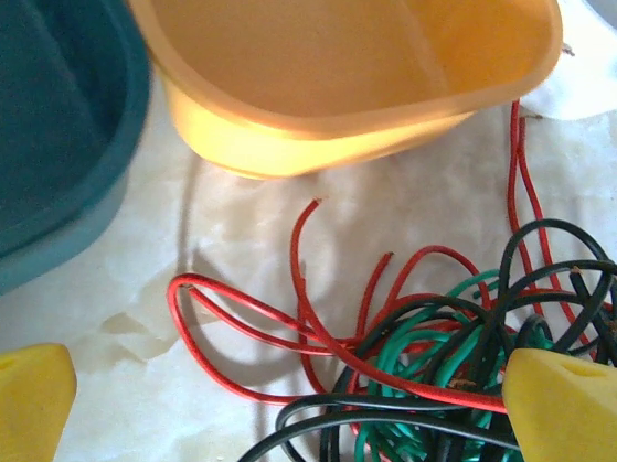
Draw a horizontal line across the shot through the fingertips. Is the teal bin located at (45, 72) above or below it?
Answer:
The teal bin located at (45, 72) appears above the fingertips in the shot.
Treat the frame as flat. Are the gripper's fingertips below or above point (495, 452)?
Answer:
In the frame, the gripper's fingertips are above point (495, 452).
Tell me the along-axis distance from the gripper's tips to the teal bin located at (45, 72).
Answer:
Only counting the approach direction, the teal bin located at (45, 72) is forward of the fingertip plane by 11.3 cm.
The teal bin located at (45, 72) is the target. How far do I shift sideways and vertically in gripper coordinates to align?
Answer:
To line the gripper up with the teal bin located at (45, 72) in its own frame, it should move 9.9 cm to the left and 4.6 cm up.
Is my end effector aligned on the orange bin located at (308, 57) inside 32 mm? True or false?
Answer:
False.
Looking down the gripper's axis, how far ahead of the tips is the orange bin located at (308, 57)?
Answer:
Ignoring sideways offset, the orange bin located at (308, 57) is ahead of the fingertips along the gripper's axis by 15.3 cm.
